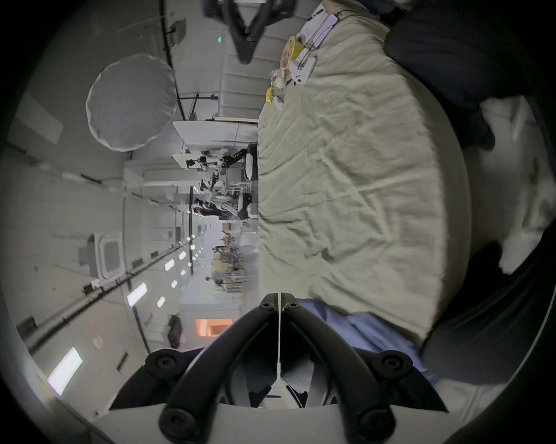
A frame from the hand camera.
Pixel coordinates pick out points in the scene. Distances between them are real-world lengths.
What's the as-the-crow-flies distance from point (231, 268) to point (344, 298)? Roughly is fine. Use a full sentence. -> Measured point to point, point (231, 268) and point (344, 298) are 6307 mm apart.
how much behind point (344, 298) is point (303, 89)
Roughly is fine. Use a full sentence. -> Point (303, 89) sits deeper in the scene than point (344, 298), by 167 mm.
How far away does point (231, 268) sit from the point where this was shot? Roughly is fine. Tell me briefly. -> The depth of point (231, 268) is 6099 mm.
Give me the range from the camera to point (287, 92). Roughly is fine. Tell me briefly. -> Along the camera's viewing axis, point (287, 92) is 632 mm out.
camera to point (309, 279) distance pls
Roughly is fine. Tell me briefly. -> The photo places point (309, 279) at a depth of 479 mm.
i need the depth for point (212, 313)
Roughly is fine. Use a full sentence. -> The estimated depth of point (212, 313) from the camera is 6215 mm.
